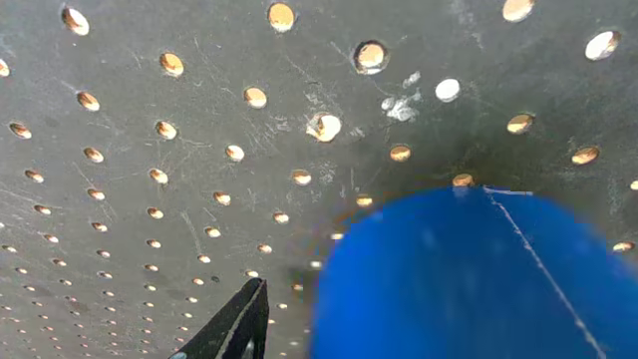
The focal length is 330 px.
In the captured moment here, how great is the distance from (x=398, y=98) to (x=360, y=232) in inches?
1.57

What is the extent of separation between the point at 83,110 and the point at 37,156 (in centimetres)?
2.7

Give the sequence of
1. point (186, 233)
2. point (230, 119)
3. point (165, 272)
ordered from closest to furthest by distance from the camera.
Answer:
point (230, 119) → point (186, 233) → point (165, 272)

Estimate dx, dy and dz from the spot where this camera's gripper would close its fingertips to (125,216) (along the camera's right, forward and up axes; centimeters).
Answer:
(-6.2, 0.6, 1.9)

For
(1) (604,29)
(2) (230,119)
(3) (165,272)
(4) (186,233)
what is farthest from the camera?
(3) (165,272)

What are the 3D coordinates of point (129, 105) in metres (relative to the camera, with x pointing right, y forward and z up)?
(-0.043, 0.074, 0.018)

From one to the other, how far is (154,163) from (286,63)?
4.7cm

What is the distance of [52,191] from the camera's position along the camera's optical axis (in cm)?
10.0

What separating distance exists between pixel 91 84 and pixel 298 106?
4.6 centimetres

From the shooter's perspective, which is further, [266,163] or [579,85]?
[266,163]

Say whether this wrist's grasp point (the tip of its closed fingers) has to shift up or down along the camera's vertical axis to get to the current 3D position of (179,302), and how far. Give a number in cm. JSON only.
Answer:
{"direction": "down", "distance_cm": 2.4}

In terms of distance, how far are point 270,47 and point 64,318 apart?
199mm

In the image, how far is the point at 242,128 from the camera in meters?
0.076

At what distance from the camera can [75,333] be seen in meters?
0.192

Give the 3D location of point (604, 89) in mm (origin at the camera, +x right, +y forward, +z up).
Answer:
(54, 61, 18)

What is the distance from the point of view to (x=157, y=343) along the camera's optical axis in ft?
0.625

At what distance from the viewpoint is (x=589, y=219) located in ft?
0.280

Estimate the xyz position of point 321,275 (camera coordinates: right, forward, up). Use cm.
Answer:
(0.2, 11.9, -3.4)

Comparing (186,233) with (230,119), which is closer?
(230,119)

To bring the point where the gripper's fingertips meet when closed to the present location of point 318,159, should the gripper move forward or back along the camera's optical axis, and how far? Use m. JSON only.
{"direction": "back", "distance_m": 0.019}

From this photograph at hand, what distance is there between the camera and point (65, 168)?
0.091 meters

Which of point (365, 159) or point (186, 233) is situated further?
point (186, 233)

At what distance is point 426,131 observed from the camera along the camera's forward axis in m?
0.071

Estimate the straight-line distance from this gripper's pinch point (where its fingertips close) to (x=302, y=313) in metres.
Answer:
0.050

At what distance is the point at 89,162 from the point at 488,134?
0.101m

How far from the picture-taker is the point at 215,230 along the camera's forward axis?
106mm

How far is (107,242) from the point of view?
0.117 metres
